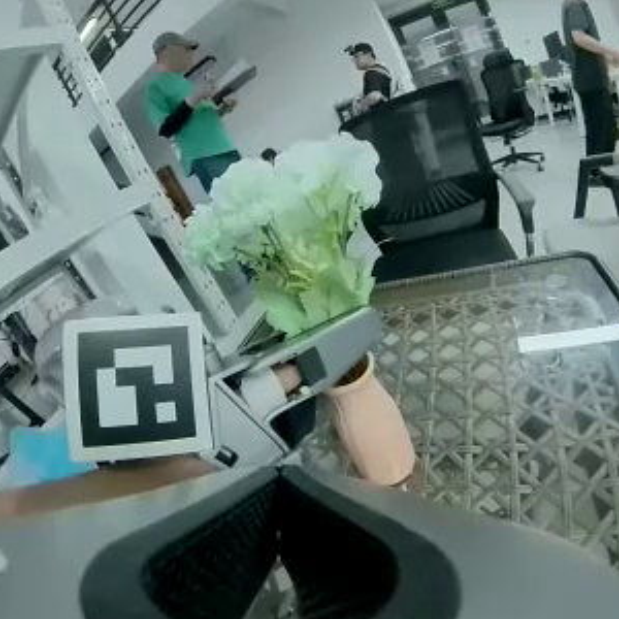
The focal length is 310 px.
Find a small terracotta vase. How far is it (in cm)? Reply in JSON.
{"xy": [372, 428], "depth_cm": 22.9}
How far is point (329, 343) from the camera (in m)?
0.179
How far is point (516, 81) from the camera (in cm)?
214.5
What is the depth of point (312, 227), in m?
0.185
